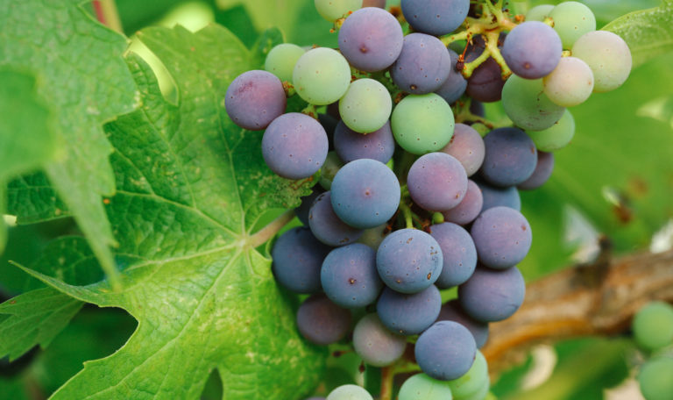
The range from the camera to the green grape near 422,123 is 7.5 inches.
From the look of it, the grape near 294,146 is 7.3 inches from the camera.
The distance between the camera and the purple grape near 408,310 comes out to 7.6 inches.
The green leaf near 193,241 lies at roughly 8.3 inches from the camera.
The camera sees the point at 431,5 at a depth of 7.4 inches.
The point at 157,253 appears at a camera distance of 8.2 inches.
